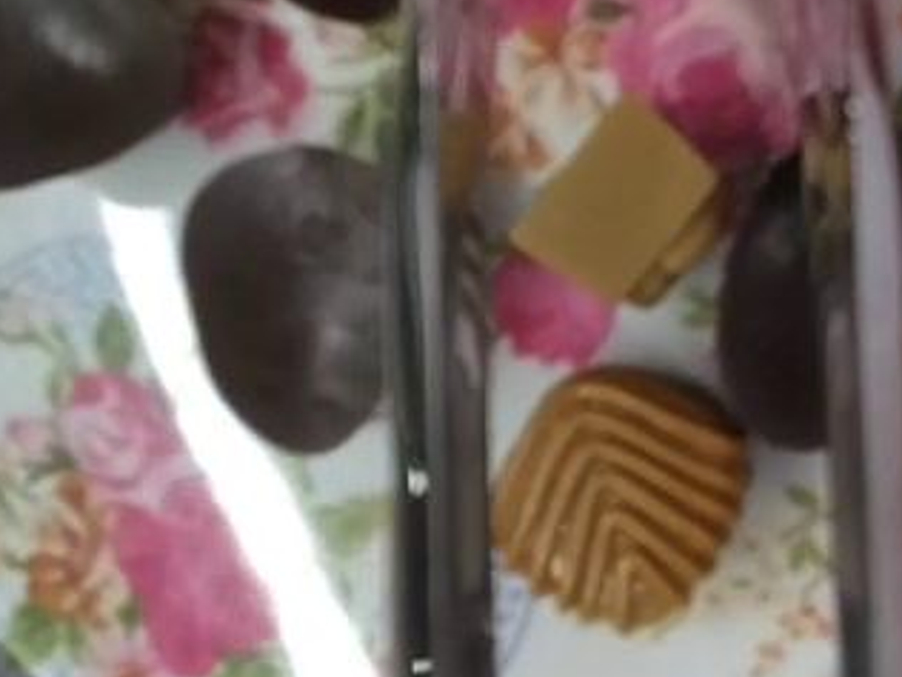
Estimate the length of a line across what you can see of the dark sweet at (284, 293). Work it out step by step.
Physical span ~ 3.3 cm
Edges: (284, 149), (284, 447)
Span in the image = 447 - 149 = 298 px
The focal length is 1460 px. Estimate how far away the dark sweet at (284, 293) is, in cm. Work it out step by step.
Distance from the camera = focal length * physical span / span in the image = 1460 * 3.3 / 298 = 16.2 cm
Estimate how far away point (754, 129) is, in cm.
17.1
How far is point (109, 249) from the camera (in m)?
0.180
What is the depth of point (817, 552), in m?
0.172
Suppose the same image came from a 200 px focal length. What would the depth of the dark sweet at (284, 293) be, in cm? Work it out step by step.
Distance from the camera = focal length * physical span / span in the image = 200 * 3.3 / 298 = 2.2 cm
